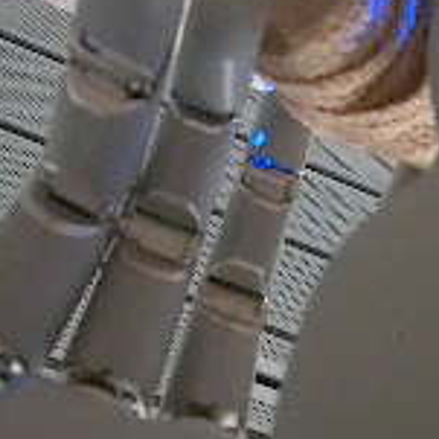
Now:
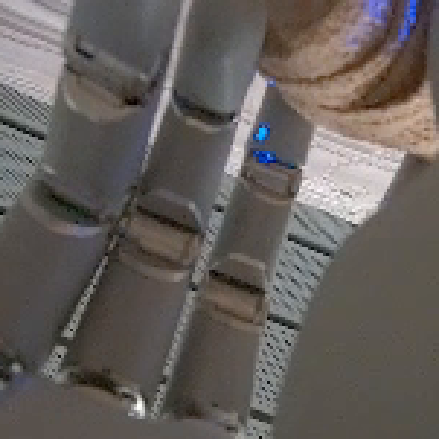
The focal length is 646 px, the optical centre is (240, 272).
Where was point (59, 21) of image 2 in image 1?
out of view
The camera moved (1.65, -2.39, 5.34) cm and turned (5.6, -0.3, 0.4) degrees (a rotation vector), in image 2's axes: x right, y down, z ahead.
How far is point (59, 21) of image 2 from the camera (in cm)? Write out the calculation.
In image 1: out of view, so can't triangulate
Depth ≈ 44.7 cm
